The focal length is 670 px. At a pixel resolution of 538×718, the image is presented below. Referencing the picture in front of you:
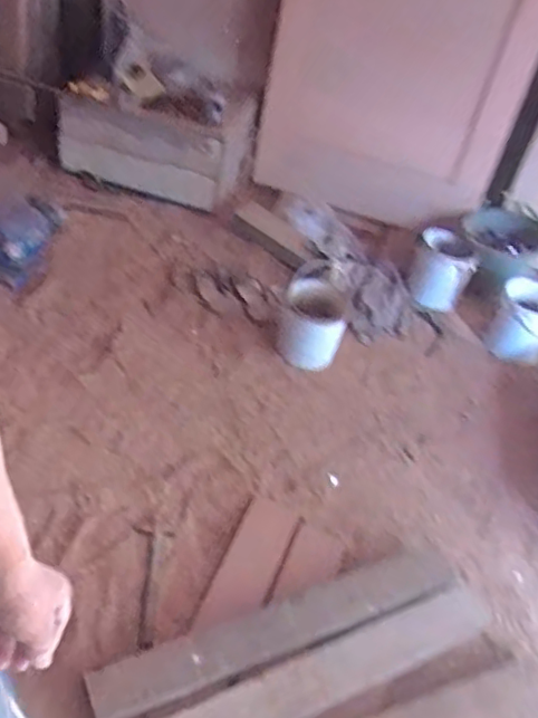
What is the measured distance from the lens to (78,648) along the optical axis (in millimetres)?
1206

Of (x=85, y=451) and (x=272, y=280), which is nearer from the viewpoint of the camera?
(x=85, y=451)

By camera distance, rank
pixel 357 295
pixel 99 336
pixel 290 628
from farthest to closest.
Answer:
pixel 357 295 → pixel 99 336 → pixel 290 628

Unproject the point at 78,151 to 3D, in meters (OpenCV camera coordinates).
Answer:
(-0.633, -0.691, 2.173)

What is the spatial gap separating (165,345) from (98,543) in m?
0.56

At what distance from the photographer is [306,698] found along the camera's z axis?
3.840 feet

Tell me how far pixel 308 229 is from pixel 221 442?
2.618ft

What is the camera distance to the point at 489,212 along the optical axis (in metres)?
2.04

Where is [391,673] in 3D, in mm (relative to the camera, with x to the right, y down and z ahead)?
(218, 565, 1226)

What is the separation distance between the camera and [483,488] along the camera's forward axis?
160.5 centimetres

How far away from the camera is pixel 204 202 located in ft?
7.08

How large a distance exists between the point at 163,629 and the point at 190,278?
1038 mm

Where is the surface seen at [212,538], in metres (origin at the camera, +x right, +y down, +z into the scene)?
(-0.122, 0.383, 1.430)

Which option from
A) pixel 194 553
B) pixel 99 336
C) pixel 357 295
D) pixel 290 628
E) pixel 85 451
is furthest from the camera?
pixel 357 295

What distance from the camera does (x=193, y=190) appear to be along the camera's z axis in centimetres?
213.9

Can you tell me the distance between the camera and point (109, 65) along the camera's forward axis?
206.5cm

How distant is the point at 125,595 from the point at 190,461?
1.145ft

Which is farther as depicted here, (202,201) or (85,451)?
(202,201)

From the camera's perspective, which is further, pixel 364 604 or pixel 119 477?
pixel 119 477

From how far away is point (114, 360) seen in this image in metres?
1.71

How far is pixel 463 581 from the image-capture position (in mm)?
1400

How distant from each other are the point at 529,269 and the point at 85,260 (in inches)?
52.18

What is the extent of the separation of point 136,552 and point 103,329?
2.080ft
